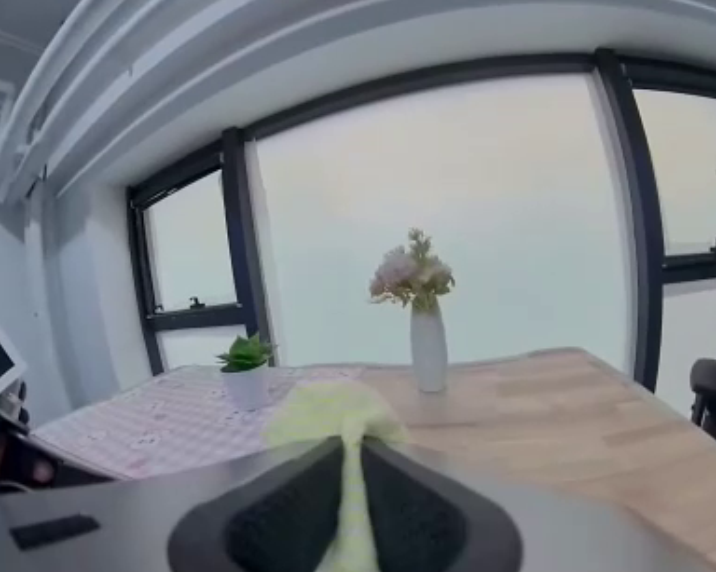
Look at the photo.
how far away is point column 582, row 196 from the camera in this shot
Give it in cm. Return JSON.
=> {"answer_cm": 90.7}
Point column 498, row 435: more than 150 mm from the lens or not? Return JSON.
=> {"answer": true}
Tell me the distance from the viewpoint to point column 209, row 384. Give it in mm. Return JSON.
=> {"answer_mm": 753}
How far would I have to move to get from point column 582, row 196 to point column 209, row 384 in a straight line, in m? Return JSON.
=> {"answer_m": 1.476}
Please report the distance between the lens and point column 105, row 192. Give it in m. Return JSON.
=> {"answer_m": 1.381}
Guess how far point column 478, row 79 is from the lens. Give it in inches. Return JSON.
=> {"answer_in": 38.2}
